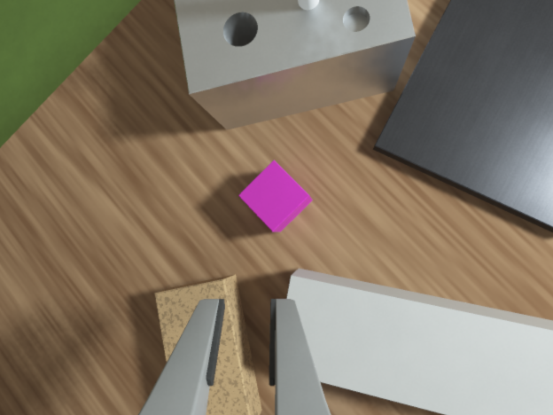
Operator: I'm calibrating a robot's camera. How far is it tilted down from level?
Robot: 79 deg.
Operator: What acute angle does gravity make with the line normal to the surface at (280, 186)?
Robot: 0 deg.
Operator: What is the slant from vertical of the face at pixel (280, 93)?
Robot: 0 deg.
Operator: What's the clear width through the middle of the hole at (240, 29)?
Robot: 1.7 cm.
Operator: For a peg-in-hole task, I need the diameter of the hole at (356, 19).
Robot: 1.2 cm.
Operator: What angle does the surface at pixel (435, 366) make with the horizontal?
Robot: 0 deg.
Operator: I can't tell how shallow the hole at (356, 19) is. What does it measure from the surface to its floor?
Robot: 0.5 cm.
